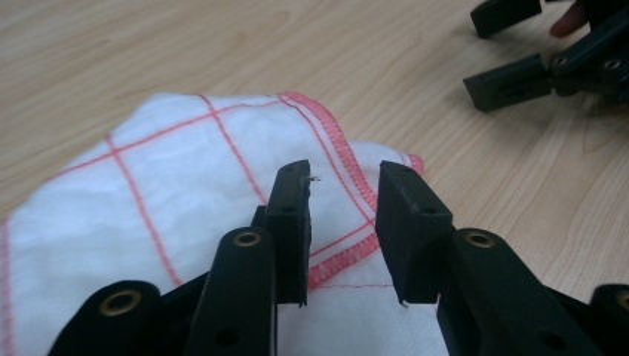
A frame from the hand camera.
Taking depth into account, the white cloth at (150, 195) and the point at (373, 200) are 0.098 meters apart.
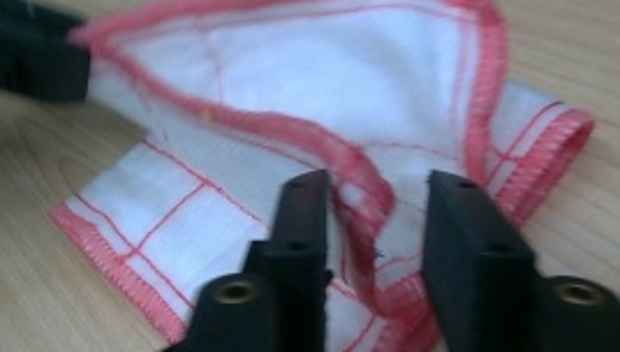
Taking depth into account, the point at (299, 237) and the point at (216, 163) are 0.113 meters apart.
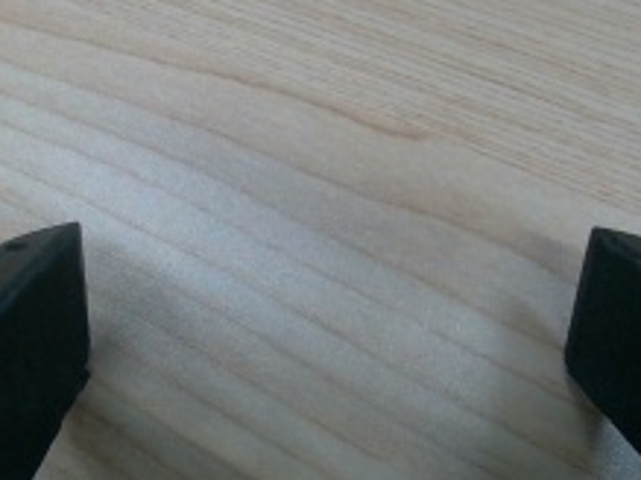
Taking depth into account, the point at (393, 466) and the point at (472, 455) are 0.012 meters apart.
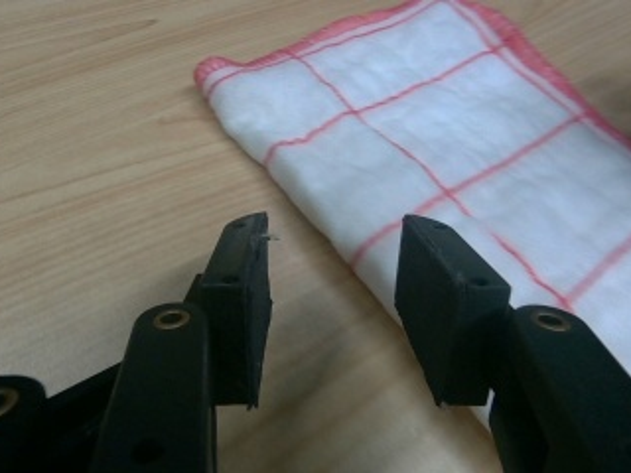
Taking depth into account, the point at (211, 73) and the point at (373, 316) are 0.106 meters apart.
